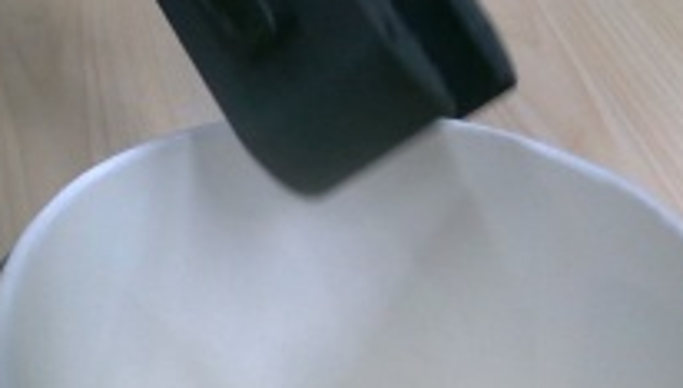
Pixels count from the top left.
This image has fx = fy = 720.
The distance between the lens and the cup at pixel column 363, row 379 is 0.101 m.
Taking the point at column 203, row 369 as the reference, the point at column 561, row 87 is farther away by 0.184 m.
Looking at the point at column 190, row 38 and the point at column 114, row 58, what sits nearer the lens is the point at column 190, row 38.
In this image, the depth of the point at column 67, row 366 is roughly 0.074 m.
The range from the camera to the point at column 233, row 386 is 0.097 m.
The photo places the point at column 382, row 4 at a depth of 0.085 m.
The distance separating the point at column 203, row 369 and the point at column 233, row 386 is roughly 0.006 m.
